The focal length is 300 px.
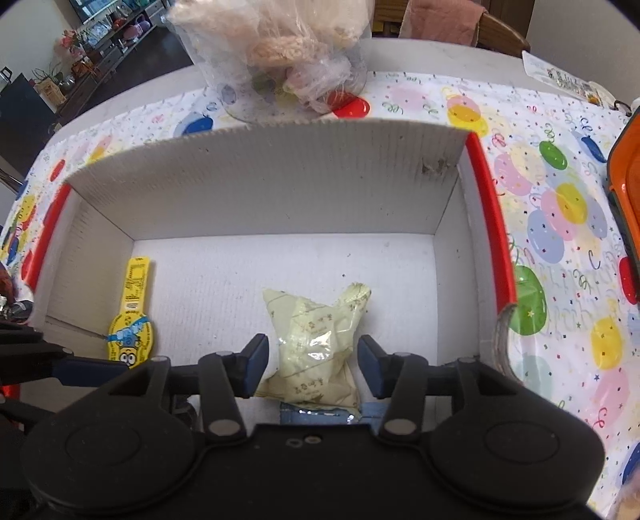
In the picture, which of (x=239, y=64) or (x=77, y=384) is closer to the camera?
(x=77, y=384)

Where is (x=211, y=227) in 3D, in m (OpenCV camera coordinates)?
(-0.082, -0.036, 0.229)

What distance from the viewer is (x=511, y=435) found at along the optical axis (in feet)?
0.151

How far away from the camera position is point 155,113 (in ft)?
1.130

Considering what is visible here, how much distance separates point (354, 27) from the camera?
0.204 m

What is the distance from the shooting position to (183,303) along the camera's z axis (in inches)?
8.88

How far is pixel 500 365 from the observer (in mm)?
90

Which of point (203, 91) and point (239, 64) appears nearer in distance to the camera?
point (239, 64)

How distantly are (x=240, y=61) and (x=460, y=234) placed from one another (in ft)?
0.830

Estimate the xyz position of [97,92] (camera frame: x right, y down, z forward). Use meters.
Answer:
(-2.066, -1.717, 1.870)

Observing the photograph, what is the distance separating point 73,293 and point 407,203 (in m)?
0.256

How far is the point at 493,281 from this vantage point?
0.100 meters

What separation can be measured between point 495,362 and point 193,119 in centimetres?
38.7

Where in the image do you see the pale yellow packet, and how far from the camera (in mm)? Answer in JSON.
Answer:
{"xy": [316, 344], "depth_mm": 153}

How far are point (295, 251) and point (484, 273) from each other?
5.74 inches

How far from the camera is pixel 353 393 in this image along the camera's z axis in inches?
6.23

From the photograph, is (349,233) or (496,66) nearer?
(349,233)

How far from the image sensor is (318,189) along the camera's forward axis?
18.1 cm
